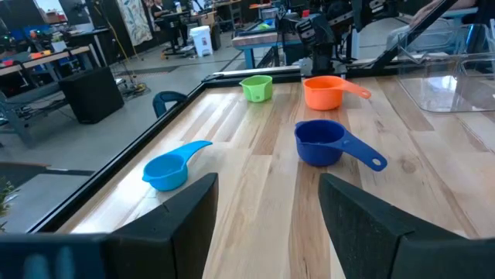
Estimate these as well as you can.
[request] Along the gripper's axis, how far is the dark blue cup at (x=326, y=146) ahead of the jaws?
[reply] 0.230 m
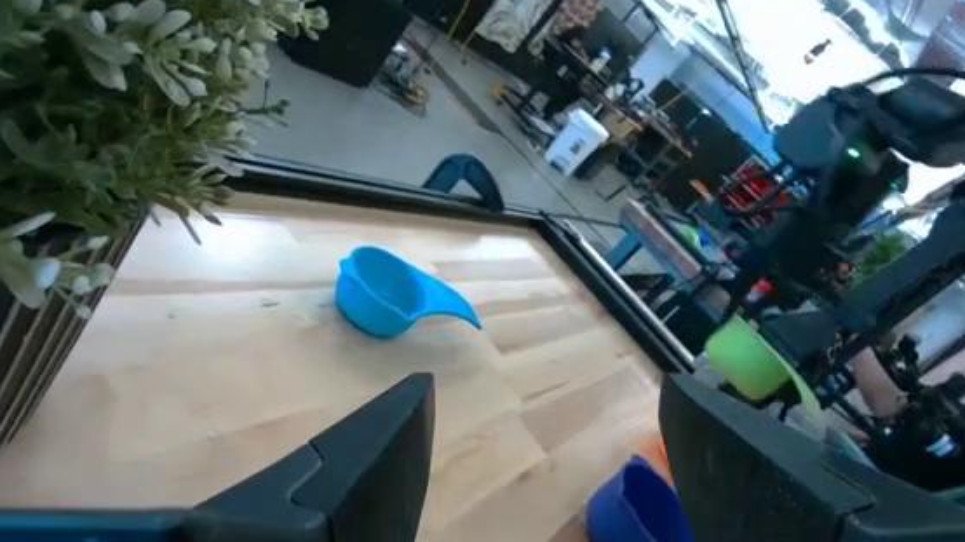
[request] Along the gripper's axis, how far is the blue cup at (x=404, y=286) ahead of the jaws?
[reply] 0.304 m
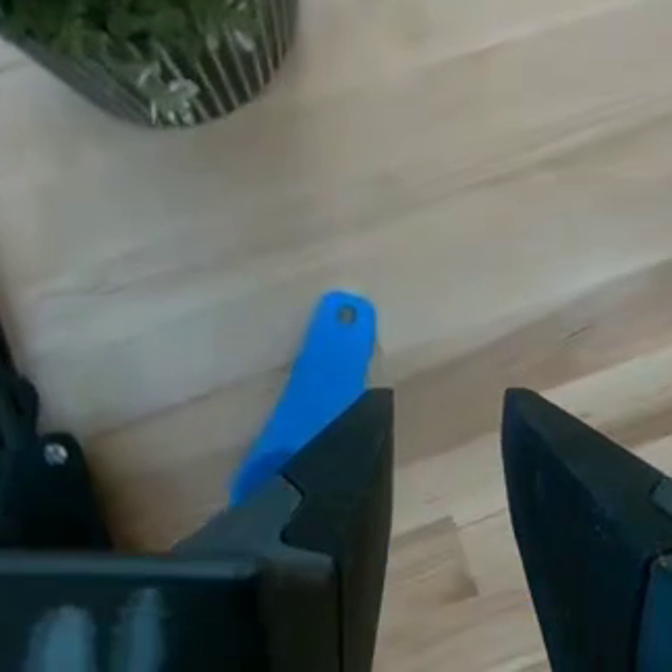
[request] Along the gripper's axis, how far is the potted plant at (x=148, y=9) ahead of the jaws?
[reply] 0.099 m
